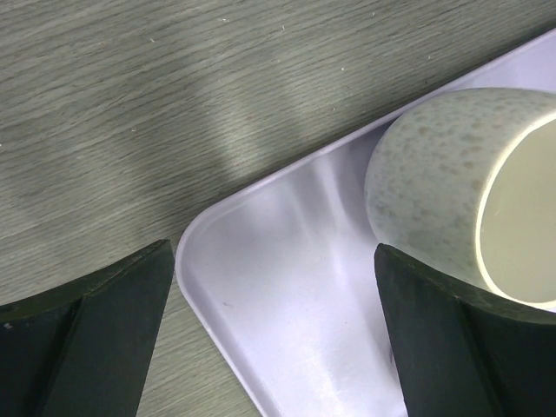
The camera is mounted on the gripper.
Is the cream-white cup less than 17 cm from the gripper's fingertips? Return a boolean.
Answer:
True
